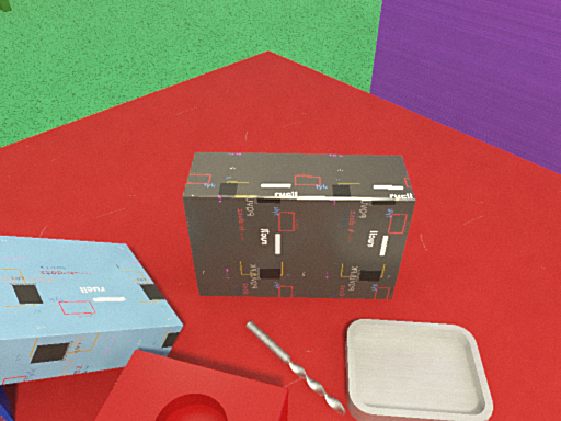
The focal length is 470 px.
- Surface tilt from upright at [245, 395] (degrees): 90
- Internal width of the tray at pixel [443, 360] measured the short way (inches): 2
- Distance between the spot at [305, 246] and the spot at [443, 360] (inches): 4
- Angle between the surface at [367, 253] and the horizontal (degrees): 90
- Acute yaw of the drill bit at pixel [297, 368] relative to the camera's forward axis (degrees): 44
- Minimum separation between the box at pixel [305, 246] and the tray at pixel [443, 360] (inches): 1
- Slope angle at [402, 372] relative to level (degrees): 0
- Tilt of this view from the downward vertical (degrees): 49
